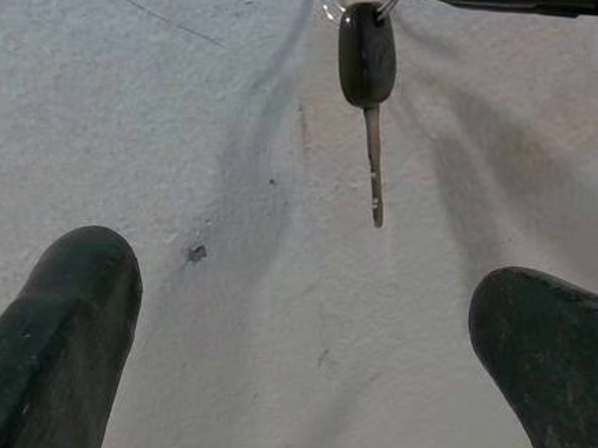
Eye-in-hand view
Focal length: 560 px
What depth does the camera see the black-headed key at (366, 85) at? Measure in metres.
0.208
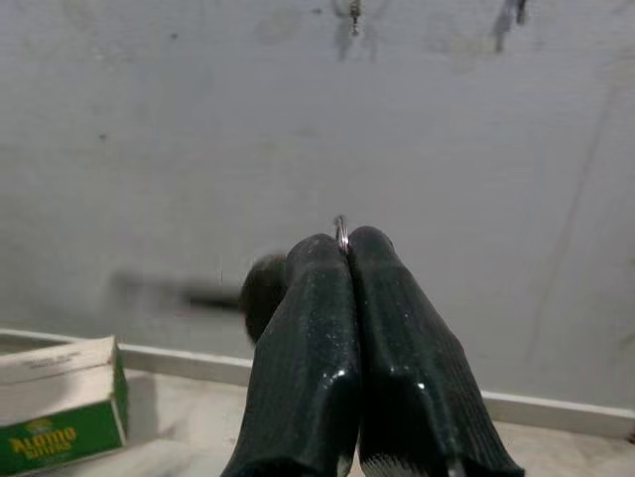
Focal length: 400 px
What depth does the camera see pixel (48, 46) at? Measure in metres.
0.768
